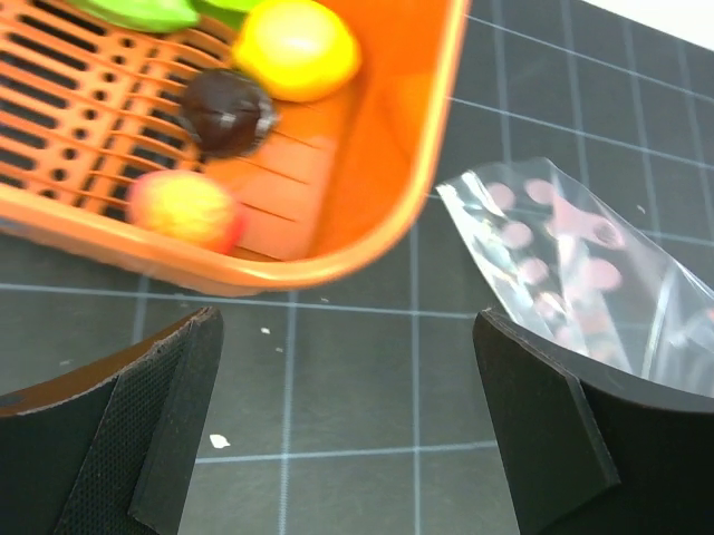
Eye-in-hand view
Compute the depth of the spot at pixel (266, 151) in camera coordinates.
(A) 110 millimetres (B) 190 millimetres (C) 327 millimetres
C
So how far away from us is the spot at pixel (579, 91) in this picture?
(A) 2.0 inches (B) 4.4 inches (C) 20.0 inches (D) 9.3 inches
C
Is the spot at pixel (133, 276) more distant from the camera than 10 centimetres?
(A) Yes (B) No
A
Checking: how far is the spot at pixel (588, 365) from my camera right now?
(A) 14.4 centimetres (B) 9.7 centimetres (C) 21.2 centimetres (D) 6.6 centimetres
B
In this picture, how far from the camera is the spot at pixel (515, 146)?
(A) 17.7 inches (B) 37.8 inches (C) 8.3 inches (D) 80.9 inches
A
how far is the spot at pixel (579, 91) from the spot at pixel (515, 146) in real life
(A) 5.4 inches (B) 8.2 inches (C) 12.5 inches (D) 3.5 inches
A
